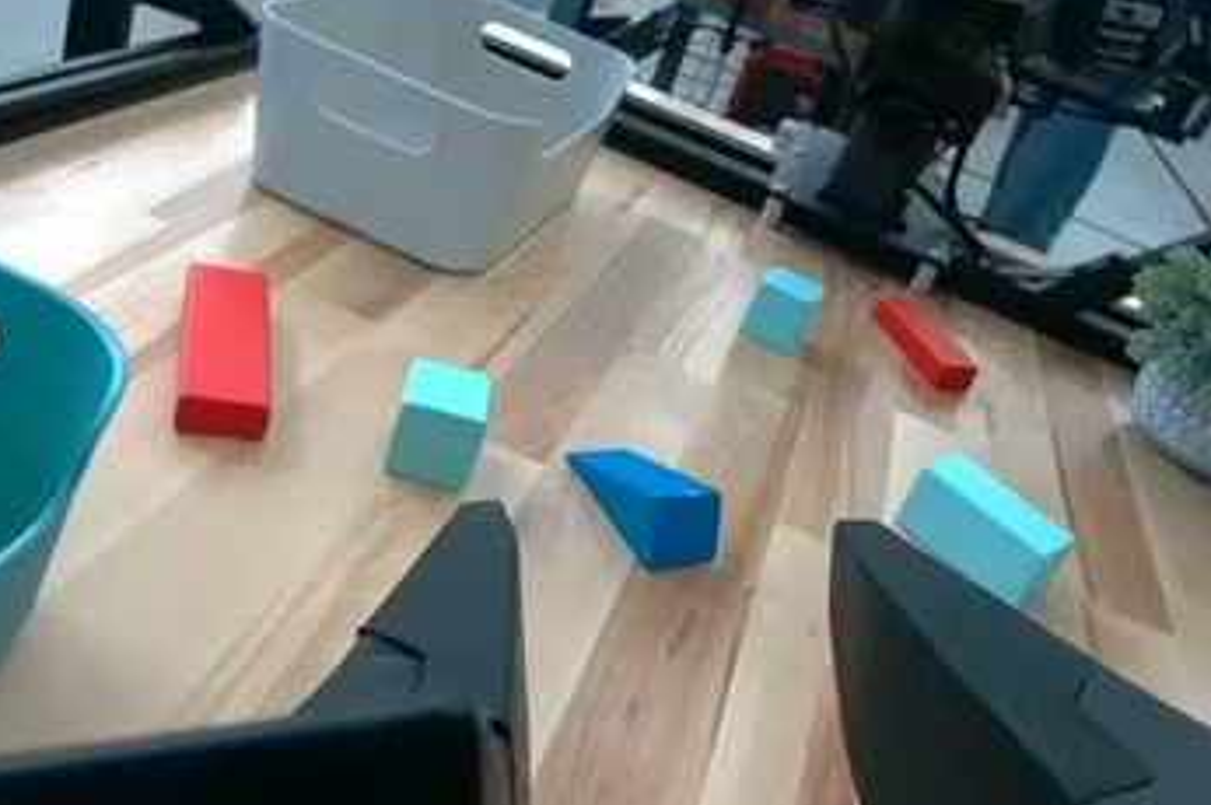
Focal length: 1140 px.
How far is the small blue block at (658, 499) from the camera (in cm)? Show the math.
True span ≈ 5.1 cm
Edges: (623, 450), (703, 561)
Span in pixels = √((703 - 623)² + (561 - 450)²) = 137 px
Depth = focal length × true span / span in pixels = 1140 × 5.1 / 137 = 42.4 cm
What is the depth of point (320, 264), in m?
0.49
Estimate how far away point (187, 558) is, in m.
0.32
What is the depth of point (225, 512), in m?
0.34
